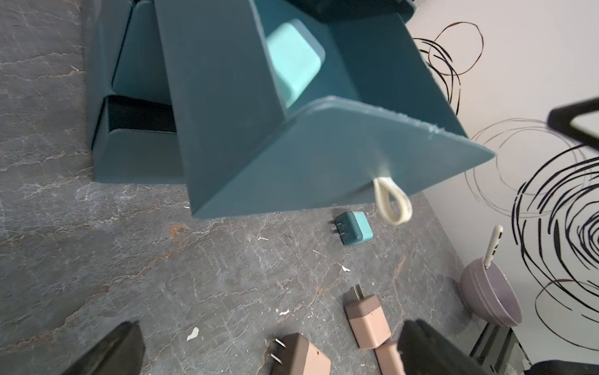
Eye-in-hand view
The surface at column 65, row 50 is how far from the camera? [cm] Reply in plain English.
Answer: Close to 24.6 cm.
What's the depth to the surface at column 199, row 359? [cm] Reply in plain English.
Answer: The depth is 21.8 cm.
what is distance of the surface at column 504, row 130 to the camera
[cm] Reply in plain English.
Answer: 66.5 cm from the camera.
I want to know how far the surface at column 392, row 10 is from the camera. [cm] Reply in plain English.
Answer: Estimated at 22.8 cm.
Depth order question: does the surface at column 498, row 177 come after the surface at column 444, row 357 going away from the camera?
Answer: yes
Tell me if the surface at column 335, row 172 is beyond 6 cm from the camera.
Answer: yes
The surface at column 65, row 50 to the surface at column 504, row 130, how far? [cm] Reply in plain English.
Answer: My estimate is 79.8 cm.
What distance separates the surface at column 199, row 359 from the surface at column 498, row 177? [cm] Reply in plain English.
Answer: About 70.9 cm, straight-line.
